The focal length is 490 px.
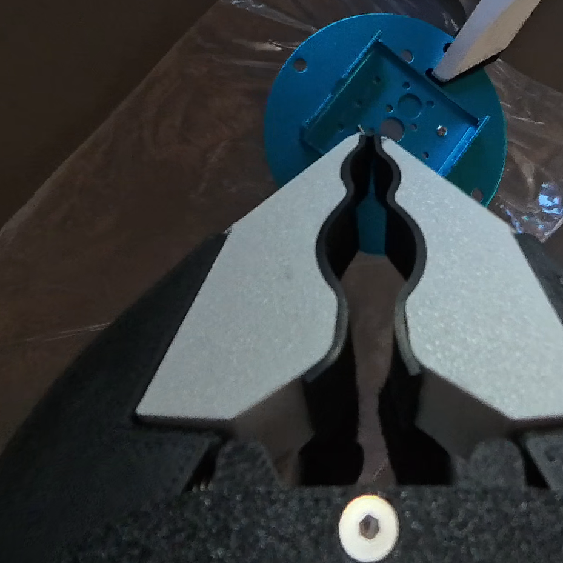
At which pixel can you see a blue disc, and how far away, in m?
[299, 114], 0.147 m

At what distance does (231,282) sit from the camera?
89 mm

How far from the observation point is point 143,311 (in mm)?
87

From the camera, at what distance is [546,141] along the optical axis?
0.649 feet

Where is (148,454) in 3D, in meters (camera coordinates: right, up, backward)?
(-0.015, -0.020, -0.069)

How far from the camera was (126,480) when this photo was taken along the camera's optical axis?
67mm

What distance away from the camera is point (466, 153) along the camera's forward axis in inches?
5.74

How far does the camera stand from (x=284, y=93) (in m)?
0.147

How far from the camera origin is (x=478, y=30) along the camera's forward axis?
13.3cm

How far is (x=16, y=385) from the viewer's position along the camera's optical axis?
0.212m
